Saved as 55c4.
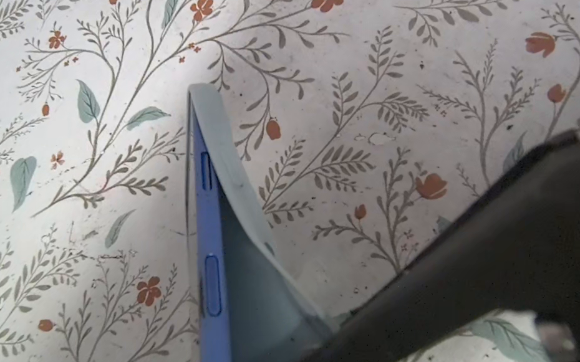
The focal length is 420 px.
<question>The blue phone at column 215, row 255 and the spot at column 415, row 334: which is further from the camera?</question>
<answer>The blue phone at column 215, row 255, I'd say.</answer>
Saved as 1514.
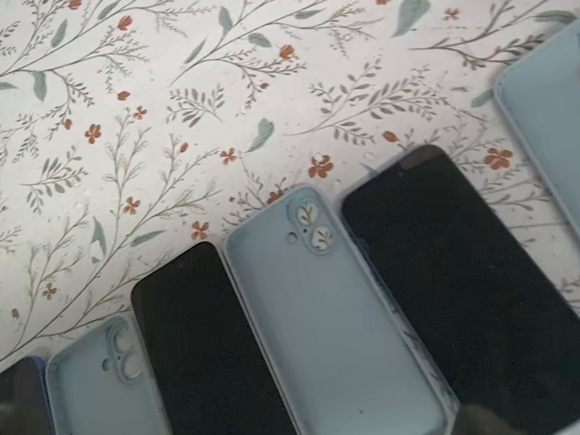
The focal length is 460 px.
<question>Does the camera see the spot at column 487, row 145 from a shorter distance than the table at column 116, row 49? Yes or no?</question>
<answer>Yes.</answer>
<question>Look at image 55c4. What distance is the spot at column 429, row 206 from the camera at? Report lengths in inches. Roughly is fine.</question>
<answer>I'd estimate 8 in.</answer>
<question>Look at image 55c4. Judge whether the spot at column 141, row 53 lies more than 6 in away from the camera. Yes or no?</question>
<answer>Yes.</answer>
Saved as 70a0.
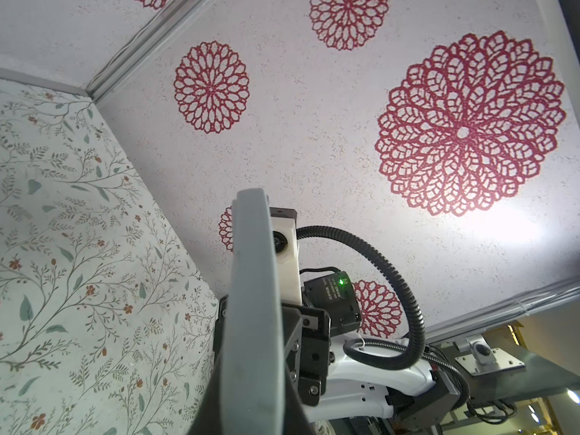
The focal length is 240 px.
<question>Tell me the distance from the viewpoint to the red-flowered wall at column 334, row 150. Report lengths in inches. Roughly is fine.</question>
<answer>Roughly 26 in.</answer>
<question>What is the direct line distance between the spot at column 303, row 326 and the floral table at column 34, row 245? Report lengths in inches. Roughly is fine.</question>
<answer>That's roughly 16 in.</answer>
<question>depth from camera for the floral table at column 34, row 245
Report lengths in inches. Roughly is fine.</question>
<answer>The camera is 12 in from the floral table at column 34, row 245.</answer>
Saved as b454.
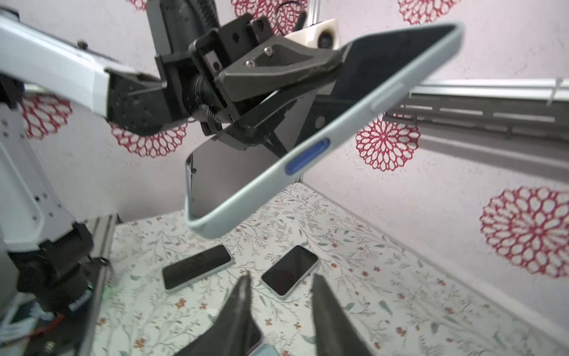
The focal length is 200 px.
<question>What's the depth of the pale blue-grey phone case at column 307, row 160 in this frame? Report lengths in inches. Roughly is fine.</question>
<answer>3 in or so.</answer>
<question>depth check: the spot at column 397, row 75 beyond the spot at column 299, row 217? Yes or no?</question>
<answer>No.</answer>
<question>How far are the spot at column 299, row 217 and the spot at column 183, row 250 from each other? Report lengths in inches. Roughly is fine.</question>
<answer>approx 14 in</answer>
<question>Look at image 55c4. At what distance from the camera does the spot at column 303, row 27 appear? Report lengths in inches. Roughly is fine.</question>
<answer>10 in or so.</answer>
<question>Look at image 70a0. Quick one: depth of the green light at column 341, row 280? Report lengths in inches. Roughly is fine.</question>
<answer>Maybe 12 in.</answer>
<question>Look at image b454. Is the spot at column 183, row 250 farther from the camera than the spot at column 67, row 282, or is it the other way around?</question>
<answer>The spot at column 183, row 250 is the more distant one.</answer>
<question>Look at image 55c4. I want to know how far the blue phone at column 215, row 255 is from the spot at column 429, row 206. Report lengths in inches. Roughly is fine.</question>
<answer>The distance is about 5 in.</answer>
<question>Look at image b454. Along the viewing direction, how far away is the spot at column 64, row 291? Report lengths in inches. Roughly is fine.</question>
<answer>It's about 14 in away.</answer>
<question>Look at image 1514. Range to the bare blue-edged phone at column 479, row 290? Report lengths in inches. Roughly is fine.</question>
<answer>Estimated at 10 in.</answer>
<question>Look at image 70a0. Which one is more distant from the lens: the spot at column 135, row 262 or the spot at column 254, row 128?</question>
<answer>Farther: the spot at column 254, row 128</answer>
